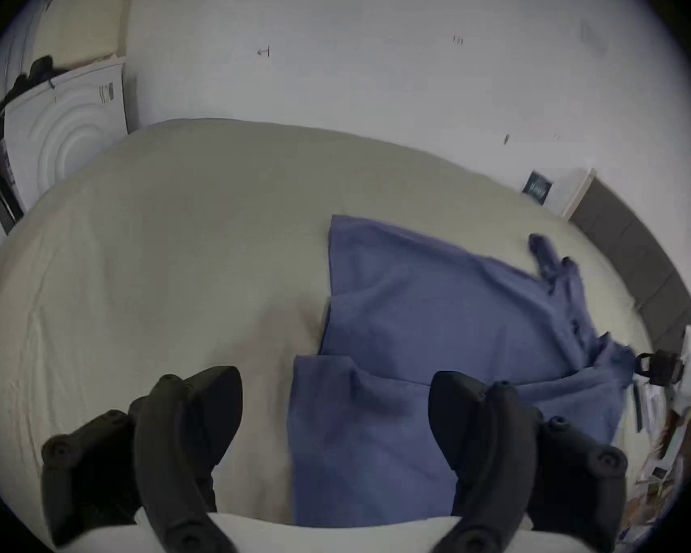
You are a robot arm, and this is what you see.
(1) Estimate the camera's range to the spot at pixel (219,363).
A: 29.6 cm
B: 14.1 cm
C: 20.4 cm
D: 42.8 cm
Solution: B
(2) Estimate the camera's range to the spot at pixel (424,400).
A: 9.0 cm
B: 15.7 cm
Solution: B
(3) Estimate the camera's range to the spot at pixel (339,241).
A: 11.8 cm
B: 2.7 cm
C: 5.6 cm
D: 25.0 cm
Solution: D
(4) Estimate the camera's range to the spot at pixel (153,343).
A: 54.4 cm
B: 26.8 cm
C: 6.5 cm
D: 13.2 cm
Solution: D
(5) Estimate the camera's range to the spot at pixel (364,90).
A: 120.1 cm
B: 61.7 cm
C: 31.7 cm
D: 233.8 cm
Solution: B
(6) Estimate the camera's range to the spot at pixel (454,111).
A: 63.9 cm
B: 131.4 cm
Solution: A
